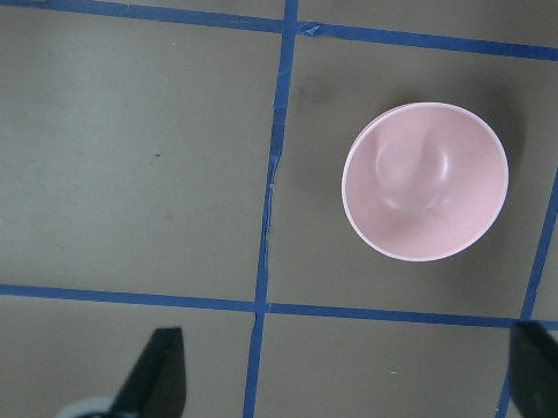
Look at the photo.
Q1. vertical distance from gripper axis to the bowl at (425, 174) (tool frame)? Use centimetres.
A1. 0.5 cm up.

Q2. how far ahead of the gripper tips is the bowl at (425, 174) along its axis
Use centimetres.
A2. 27.3 cm.

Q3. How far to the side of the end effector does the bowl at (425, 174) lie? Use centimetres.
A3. 8.3 cm to the right.

